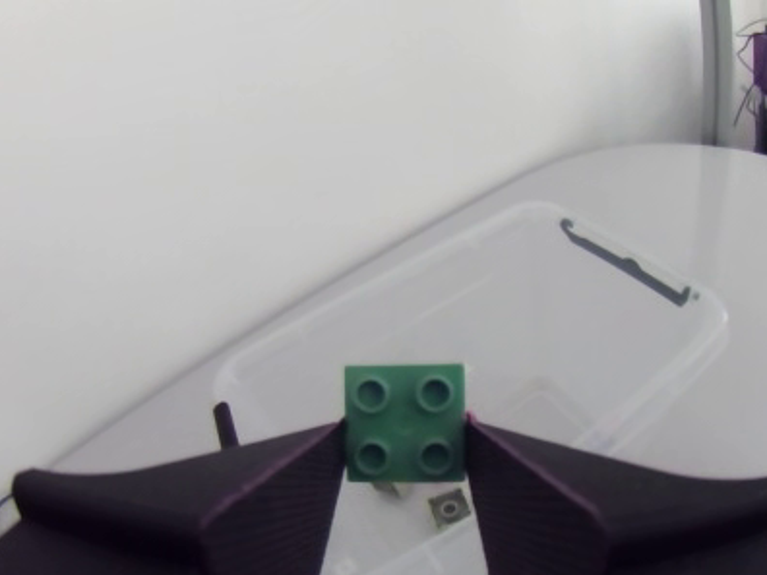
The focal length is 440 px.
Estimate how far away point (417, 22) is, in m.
0.516
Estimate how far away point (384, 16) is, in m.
0.488
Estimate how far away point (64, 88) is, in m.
0.325
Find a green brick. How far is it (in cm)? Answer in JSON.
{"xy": [403, 397], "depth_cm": 10.7}
